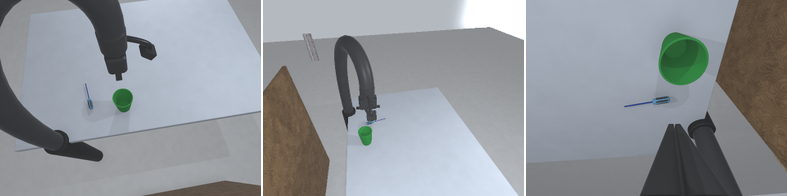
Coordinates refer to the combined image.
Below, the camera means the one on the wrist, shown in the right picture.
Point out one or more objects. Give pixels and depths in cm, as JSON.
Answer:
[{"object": "screwdriver", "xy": [655, 101], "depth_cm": 33.0}, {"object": "cup", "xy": [683, 59], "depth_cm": 25.6}]

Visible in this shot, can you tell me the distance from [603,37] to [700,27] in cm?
18.9

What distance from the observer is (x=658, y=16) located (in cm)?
22.6

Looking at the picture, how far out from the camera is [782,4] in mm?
448

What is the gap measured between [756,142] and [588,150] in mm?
2394

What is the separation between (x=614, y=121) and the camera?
1.291ft

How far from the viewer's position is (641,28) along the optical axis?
0.777ft

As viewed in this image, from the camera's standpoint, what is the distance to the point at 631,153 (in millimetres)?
515

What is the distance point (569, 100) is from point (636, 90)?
180 mm

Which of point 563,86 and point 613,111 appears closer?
point 563,86

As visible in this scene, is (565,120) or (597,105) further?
(565,120)

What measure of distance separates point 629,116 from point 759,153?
2747 mm

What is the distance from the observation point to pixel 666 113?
15.00 inches

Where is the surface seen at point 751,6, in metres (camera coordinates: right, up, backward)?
(0.460, 0.442, -0.588)

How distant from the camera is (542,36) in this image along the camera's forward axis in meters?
0.241

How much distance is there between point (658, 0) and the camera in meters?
0.211

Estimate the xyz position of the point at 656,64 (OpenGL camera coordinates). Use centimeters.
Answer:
(0.1, 7.5, -28.3)
